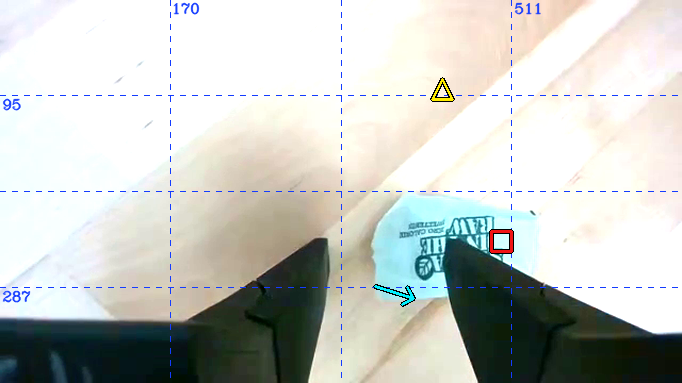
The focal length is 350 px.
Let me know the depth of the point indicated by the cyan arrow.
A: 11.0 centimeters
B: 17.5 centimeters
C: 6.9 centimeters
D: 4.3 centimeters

A: 11.0 centimeters

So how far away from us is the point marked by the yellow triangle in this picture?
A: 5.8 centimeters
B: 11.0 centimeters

B: 11.0 centimeters

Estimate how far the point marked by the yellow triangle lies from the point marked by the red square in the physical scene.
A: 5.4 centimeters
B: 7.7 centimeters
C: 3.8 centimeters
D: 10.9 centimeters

A: 5.4 centimeters

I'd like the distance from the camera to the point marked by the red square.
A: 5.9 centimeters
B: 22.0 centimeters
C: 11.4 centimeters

C: 11.4 centimeters

